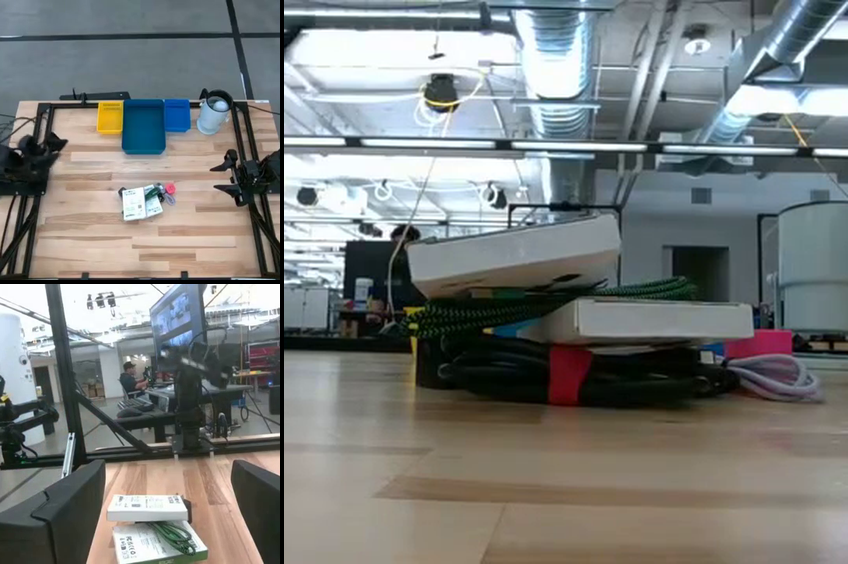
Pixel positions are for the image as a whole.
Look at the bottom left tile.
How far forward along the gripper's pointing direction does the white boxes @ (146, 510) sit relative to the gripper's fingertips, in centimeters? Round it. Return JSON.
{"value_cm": 20}
